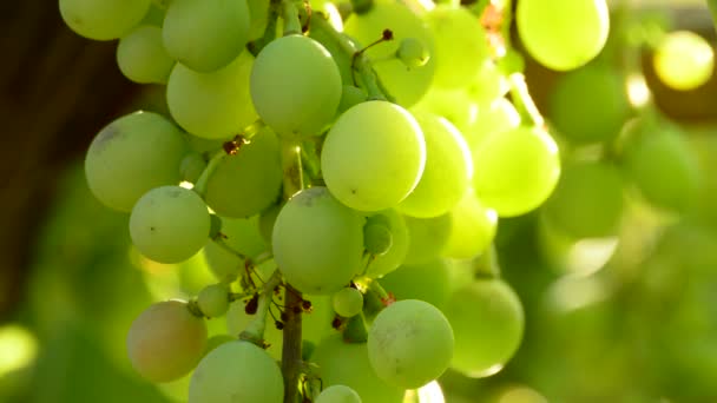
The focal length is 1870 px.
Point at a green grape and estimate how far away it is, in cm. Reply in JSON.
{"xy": [373, 156], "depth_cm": 28.3}
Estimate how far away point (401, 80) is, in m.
0.326
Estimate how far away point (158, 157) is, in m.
0.313
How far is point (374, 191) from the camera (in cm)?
28.3
